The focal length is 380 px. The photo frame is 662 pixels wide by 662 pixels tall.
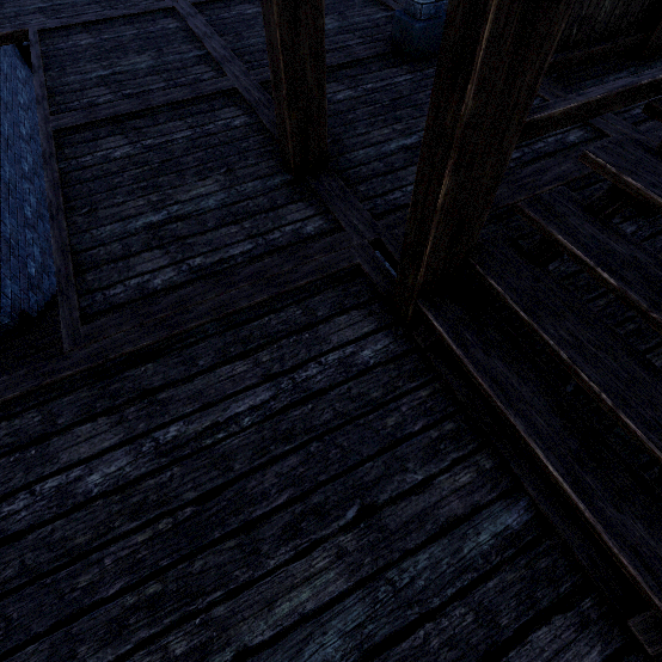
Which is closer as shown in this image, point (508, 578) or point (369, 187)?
point (508, 578)

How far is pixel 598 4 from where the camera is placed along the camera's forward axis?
12.4ft

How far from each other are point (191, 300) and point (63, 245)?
1227 millimetres

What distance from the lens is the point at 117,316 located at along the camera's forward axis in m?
2.56

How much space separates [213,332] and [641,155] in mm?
2631

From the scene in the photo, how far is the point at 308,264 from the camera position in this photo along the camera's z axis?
9.11 ft

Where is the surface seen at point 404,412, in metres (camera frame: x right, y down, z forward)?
(0.42, 0.46, 2.20)

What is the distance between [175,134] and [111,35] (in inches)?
118

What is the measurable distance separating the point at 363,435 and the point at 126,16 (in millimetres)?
7155

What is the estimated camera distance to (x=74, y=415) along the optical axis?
7.29 ft

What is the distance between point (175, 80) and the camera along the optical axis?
445 cm

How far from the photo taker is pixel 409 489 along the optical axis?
6.54 feet

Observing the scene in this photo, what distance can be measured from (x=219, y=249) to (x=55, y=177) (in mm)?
1847

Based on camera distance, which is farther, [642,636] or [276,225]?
[276,225]

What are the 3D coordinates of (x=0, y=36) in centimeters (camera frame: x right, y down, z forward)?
(-471, -420, 527)

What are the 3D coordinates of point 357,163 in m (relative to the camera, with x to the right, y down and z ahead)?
(0.25, -1.58, 3.50)

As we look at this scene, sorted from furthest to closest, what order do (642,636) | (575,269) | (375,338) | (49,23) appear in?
(49,23)
(575,269)
(375,338)
(642,636)

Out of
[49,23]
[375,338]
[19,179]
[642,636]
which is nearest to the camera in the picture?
[642,636]

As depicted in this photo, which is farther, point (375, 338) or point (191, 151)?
point (191, 151)

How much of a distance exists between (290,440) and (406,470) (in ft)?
2.09

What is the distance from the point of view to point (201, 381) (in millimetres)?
2324

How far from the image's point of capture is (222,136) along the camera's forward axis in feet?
12.4

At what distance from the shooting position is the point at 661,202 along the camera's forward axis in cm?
178
